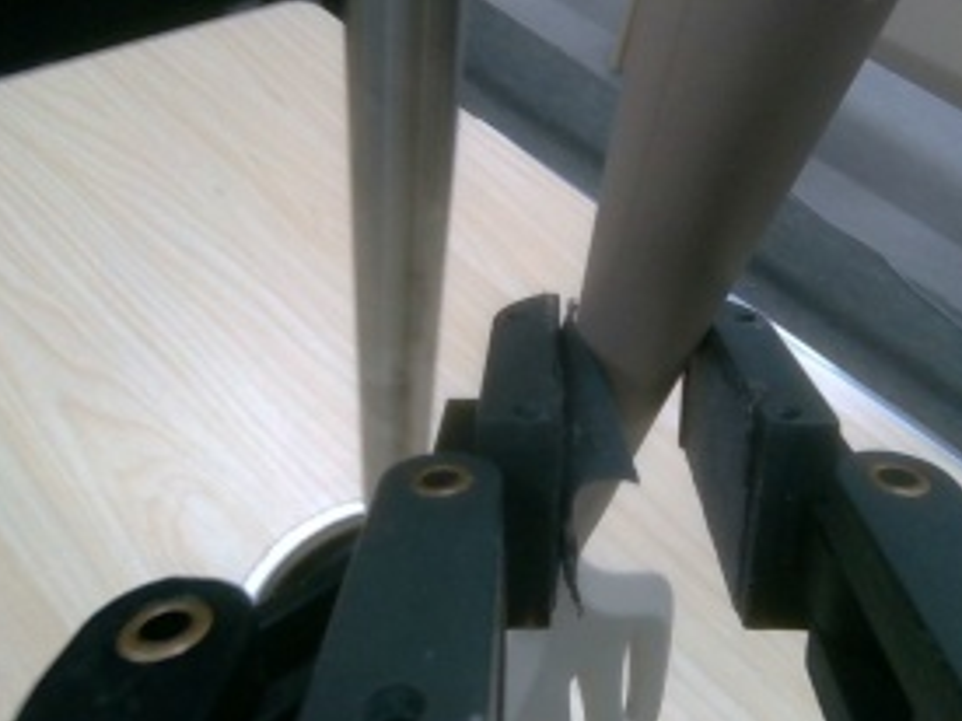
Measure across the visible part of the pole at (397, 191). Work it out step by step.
Actual size ≈ 1.9 cm
Endpoints: (352, 190), (450, 193)
Size in the image = √((450 − 352)² + (193 − 190)²) = 98 px
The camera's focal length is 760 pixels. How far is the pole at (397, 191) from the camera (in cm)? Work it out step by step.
Depth = focal length × actual size / size in the image = 760 × 1.9 / 98 = 14.7 cm
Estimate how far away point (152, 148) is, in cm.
52.2
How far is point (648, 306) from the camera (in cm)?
8.6
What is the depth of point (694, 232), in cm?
7.6
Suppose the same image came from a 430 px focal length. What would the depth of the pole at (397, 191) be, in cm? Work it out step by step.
Depth = focal length × actual size / size in the image = 430 × 1.9 / 98 = 8.3 cm
